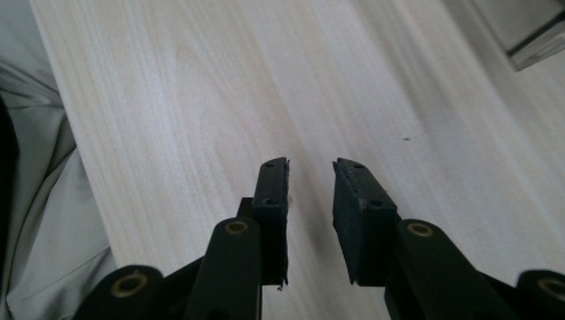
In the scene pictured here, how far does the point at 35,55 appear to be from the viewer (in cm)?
26.2

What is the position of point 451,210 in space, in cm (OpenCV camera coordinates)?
(7.6, 2.3, 12.9)

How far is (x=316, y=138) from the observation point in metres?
0.14

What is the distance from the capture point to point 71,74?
0.15 metres

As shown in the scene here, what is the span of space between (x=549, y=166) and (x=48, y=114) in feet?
1.15

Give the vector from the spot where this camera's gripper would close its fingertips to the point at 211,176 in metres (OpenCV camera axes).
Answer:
(-0.043, 0.002, 0.027)

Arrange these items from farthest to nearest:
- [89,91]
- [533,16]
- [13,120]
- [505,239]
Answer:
[13,120] → [89,91] → [505,239] → [533,16]

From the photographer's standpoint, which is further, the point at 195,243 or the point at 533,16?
the point at 195,243

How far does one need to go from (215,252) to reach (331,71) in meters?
0.11

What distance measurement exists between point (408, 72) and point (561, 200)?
87mm

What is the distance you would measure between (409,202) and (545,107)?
0.08 meters

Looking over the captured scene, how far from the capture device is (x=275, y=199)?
0.08 m

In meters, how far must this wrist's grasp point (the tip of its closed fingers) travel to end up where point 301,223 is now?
0.03

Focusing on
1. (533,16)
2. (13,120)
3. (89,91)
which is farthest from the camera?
(13,120)

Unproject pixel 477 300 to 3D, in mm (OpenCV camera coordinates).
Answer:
(32, 23, 47)

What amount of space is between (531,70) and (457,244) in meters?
0.09

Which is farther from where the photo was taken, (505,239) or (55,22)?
(55,22)

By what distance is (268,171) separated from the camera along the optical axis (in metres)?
0.09

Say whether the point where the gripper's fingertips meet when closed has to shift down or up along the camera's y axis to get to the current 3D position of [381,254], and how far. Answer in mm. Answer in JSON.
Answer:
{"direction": "down", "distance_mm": 17}

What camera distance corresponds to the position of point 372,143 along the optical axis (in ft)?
0.45

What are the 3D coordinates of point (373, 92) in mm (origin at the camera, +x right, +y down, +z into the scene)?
(44, -32, 138)

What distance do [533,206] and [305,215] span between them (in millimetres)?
101

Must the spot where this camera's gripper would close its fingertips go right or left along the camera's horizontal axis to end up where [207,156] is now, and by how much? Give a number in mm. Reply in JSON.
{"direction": "left", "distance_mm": 45}

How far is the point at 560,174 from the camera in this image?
128 millimetres

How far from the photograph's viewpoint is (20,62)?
0.26m

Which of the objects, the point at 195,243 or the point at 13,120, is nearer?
the point at 195,243

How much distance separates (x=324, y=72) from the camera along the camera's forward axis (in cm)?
14.1
